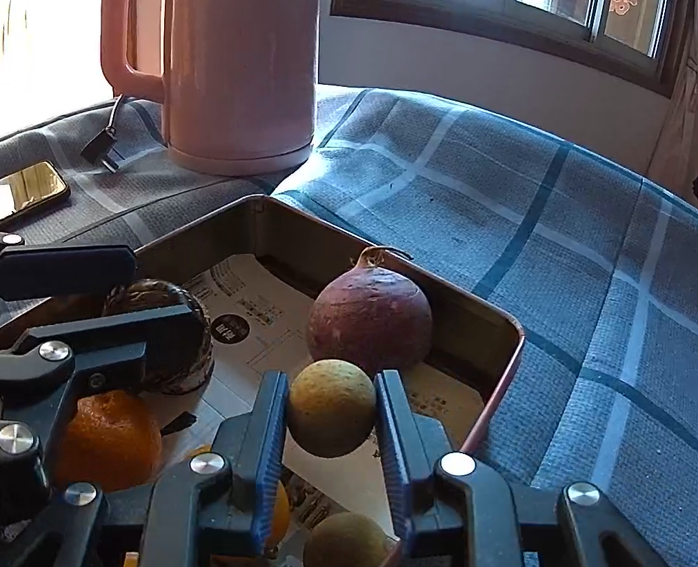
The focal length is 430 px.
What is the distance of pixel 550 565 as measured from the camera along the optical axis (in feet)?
0.199

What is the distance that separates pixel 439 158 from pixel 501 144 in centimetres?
5.8

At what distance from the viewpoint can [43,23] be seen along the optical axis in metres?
0.690

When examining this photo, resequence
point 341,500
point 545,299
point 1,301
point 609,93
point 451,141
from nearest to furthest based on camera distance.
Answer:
1. point 341,500
2. point 1,301
3. point 545,299
4. point 451,141
5. point 609,93

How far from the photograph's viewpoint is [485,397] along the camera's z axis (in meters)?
0.177

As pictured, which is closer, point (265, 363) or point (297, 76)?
point (265, 363)

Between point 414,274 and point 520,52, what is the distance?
1371 millimetres

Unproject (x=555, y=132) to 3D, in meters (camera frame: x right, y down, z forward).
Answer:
(0.818, -0.583, 1.449)

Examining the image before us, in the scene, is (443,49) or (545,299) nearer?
(545,299)

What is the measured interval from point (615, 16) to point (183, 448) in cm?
213.6

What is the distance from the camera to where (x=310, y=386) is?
108mm

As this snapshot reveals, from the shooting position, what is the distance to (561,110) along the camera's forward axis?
1.396 meters

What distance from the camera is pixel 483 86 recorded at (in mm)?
1217

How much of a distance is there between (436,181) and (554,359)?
0.579 feet

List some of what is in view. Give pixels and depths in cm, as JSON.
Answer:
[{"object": "small yellow-brown round fruit", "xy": [333, 409], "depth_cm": 10.4}]

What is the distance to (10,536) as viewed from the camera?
83mm

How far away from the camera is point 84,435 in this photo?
10.2 cm

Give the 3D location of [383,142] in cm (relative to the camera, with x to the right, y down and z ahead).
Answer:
(3.2, -12.6, 36.6)
